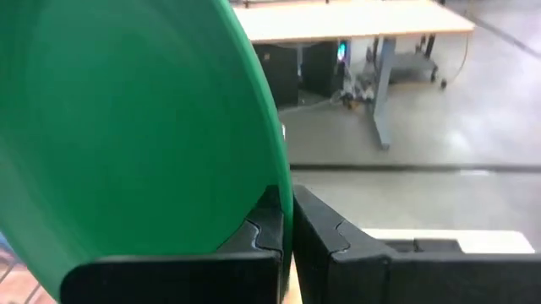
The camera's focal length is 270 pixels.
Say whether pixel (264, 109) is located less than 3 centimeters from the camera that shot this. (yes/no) no
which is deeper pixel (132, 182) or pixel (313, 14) pixel (313, 14)
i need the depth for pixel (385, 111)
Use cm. ~220 centimeters
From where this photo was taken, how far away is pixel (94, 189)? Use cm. ~16 centimeters
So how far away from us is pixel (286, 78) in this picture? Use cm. ~222 centimeters
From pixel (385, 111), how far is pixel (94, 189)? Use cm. ~232 centimeters
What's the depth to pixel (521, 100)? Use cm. ~213 centimeters
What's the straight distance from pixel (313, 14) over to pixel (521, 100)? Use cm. ~180 centimeters
